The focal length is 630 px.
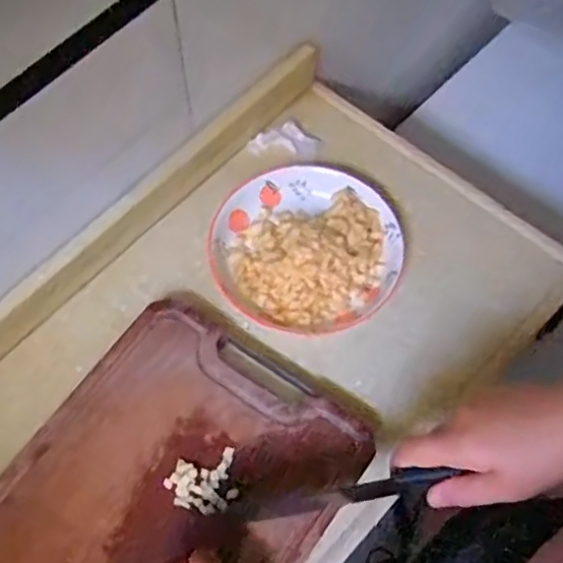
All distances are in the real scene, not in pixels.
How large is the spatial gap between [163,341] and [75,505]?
0.16 meters

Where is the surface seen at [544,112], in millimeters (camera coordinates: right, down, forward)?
(412, -257, 1054)

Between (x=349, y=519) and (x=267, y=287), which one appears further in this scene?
(x=267, y=287)

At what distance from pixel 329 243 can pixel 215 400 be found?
178 millimetres

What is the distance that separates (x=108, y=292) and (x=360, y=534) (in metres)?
0.33

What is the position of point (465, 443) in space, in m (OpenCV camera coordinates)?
(0.117, 0.106, 0.396)

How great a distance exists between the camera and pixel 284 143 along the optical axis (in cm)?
67.3

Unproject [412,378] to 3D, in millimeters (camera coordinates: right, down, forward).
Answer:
(118, 92, 569)

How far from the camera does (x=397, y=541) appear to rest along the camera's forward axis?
47.2 cm

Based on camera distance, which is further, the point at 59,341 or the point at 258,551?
the point at 59,341

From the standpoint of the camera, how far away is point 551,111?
1.05 meters

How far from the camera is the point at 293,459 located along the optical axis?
50.0cm

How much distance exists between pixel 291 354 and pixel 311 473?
11.9 centimetres

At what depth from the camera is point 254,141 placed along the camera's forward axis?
68.4 cm

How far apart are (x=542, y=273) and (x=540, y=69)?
1.512 feet

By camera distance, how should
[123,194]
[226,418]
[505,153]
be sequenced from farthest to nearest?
[505,153] > [123,194] > [226,418]

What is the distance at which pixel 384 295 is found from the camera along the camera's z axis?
58.1cm

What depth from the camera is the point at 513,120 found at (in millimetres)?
1076

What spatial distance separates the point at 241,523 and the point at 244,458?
5.2 centimetres

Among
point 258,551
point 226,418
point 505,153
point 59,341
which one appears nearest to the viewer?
point 258,551

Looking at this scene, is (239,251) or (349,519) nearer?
(349,519)

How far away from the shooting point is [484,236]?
648 millimetres

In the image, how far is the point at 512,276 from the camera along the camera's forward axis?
0.64m
